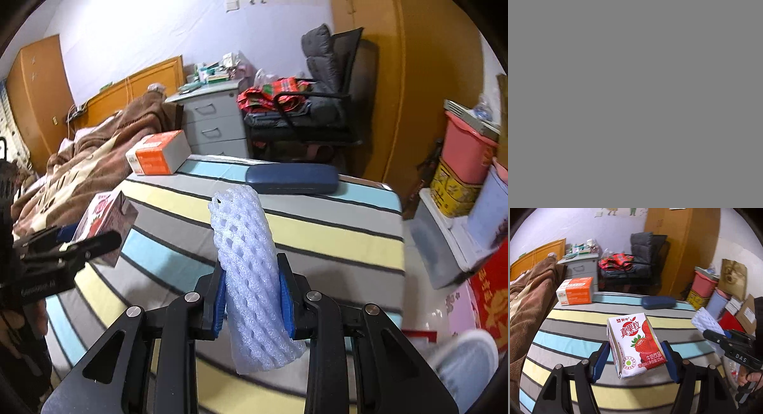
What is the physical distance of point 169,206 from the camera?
0.31 meters

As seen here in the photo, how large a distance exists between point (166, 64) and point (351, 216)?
1.42 m

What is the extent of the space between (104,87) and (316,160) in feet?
5.99

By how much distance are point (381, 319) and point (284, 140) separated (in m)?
0.74

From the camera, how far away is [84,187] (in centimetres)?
52.3

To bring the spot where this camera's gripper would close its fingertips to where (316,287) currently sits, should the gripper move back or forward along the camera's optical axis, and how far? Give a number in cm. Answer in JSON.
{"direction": "forward", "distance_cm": 5.6}

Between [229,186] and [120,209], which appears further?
[229,186]

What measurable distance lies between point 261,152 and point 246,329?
107.3cm

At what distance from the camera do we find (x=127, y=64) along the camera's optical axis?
3.295ft

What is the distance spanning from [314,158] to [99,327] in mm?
1295

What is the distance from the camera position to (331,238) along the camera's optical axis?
0.22 metres

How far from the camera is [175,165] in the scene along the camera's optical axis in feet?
1.27

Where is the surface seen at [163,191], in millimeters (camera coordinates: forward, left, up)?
(349, 165, 39)

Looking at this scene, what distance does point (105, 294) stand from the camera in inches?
7.86

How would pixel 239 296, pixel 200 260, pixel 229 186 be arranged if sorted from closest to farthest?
1. pixel 239 296
2. pixel 200 260
3. pixel 229 186

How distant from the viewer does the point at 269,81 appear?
0.89m

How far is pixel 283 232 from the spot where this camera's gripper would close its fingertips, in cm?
12.2

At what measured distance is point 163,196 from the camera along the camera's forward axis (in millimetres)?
335

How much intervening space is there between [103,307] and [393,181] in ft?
3.15

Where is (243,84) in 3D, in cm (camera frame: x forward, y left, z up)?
(84.7, 3.3, 64.8)

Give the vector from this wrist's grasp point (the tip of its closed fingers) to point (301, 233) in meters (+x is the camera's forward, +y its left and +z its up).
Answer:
(0.109, -0.064, 0.009)

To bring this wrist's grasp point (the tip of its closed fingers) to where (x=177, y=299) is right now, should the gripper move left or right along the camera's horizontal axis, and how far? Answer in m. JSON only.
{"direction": "left", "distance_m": 0.031}

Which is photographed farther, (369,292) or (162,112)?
(162,112)

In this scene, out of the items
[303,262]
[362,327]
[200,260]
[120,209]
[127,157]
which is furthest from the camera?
[127,157]

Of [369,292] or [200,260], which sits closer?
[369,292]

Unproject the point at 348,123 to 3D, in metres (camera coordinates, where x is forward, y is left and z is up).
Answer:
(0.643, -0.392, 0.346)

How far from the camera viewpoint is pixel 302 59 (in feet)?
3.14
